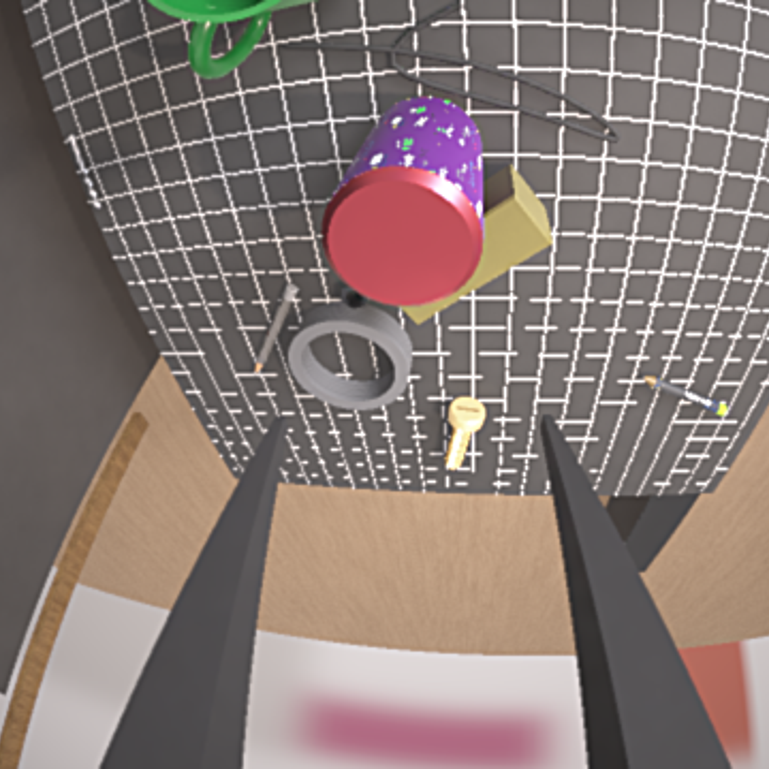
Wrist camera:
forward gap from the fingertips along the approach axis to the block (cm) = 16.7
the bolt sideways correction (cm; count left as positive) = -4.1
fingertip-to-nut lateral offset (cm; count left as positive) = 4.6
the pencil at (276, 325) offset left or right of the jaws (cm; use signs: + is left) = 10.9
the can offset from the fingertips along pointing direction (cm) = 9.4
the roll of tape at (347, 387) lateral displacement from the fingertips (cm; positive means left) = 5.8
